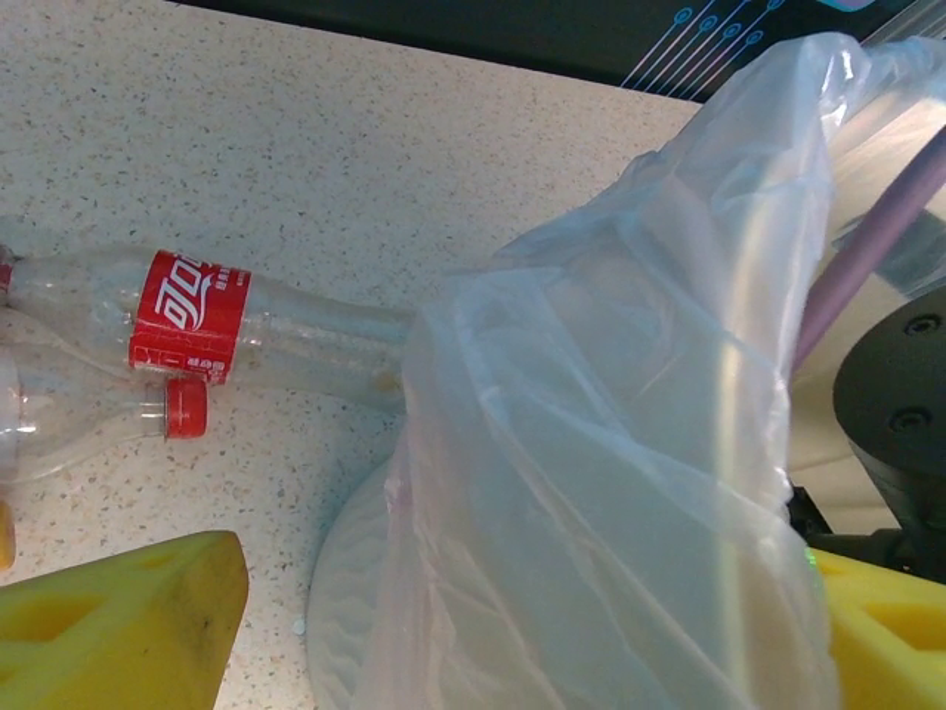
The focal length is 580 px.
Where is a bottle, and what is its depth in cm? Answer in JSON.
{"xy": [136, 306], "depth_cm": 26.7}
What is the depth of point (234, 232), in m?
0.361
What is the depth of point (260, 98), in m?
0.402
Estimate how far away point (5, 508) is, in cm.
23.8
